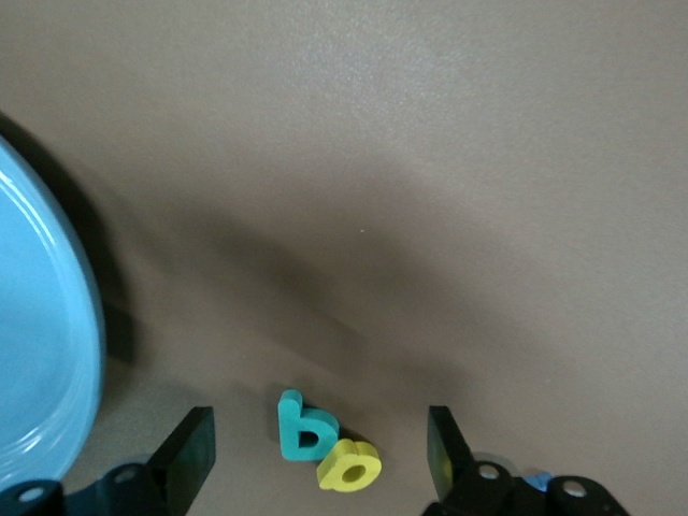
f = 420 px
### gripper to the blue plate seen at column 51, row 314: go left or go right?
left

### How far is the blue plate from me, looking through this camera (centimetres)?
16.6

